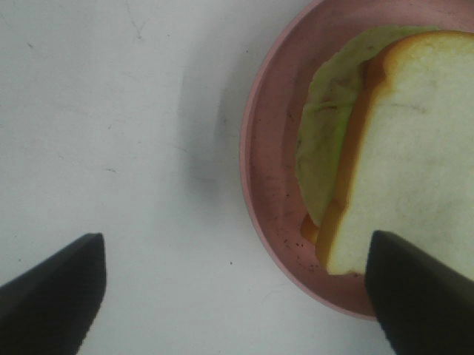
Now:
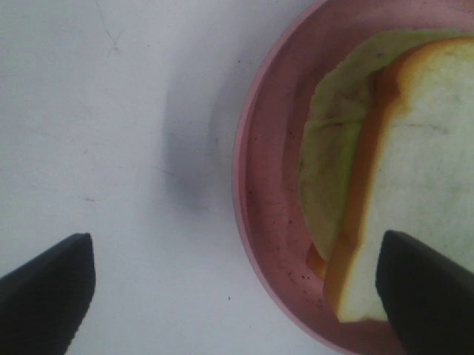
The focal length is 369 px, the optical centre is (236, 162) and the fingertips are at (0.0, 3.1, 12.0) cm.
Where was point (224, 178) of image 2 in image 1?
[231, 155]
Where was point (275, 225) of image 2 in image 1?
[274, 197]
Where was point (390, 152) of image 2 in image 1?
[376, 127]
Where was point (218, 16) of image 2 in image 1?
[230, 11]
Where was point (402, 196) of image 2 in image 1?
[385, 166]
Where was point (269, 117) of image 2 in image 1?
[272, 100]
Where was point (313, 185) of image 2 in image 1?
[309, 160]
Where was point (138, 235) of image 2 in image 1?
[153, 204]
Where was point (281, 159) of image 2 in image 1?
[282, 138]
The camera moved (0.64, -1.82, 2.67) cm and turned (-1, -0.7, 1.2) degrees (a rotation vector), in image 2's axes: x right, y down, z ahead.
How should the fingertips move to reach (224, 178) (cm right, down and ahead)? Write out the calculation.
Match in image 1: (231, 155)
Lens distortion: small
Corrected for the turn = (231, 155) rotated by (1, 0.7, -1.2) degrees = (235, 149)
Shift in y = 149 - 178 = -29 px
Pixels from centre = 149 - 162 = -13 px
Depth = (focal length * move down - pixels from centre * move ahead) / shift = (369 * (-1.82) - (-13) * 2.67) / (-29) = (-671.58 - (-34.71)) / (-29) = -636.87 / (-29) = 22.0 cm
Right of the camera = (x - centre x) * depth / focal length = (224 - 236) * 22.0 / 369 = -0.7 cm
Down from the camera = (y - centre y) * depth / focal length = (178 - 162) * 22.0 / 369 = 1.0 cm
From the fingertips = (right, down, depth) - fingertips = (-0.7, 1.0, 22.0) - (0.0, 3.1, 12.0) = (-0.7, -2.1, 10.0) cm
Between the fingers? no
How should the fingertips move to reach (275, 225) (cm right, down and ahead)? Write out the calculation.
Match in image 1: (274, 197)
Lens distortion: small
Corrected for the turn = (274, 197) rotated by (1, 0.7, -1.2) degrees = (279, 190)
Shift in y = 190 - 225 = -35 px
Pixels from centre = 190 - 162 = 28 px
Depth = (focal length * move down - pixels from centre * move ahead) / shift = (369 * (-1.82) - 28 * 2.67) / (-35) = (-671.58 - 74.76) / (-35) = -746.34 / (-35) = 21.3 cm
Right of the camera = (x - centre x) * depth / focal length = (275 - 236) * 21.3 / 369 = 2.3 cm
Down from the camera = (y - centre y) * depth / focal length = (225 - 162) * 21.3 / 369 = 3.6 cm
From the fingertips = (right, down, depth) - fingertips = (2.3, 3.6, 21.3) - (0.0, 3.1, 12.0) = (2.3, 0.5, 9.3) cm
Between the fingers? no
